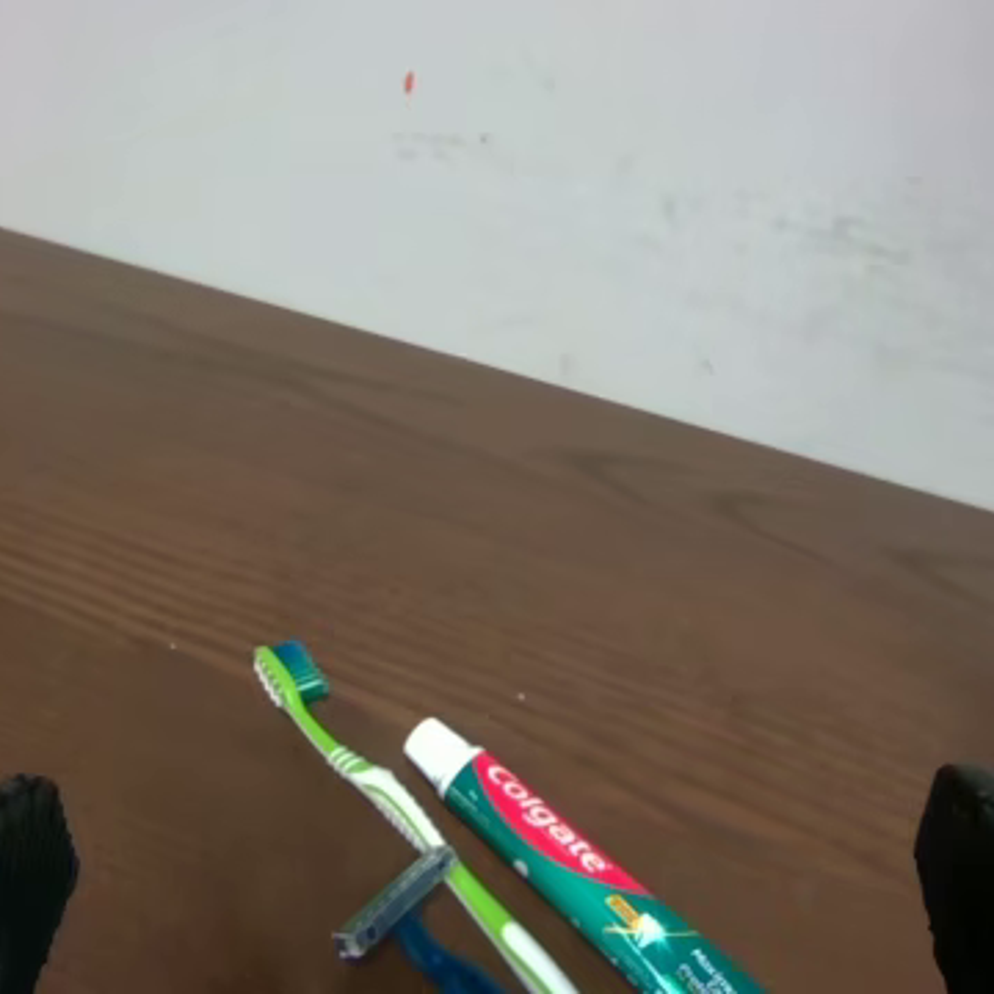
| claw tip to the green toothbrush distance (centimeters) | 24.6 |
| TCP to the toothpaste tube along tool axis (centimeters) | 11.2 |
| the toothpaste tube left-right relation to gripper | right |
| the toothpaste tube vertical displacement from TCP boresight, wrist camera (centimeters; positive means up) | -15.3 |
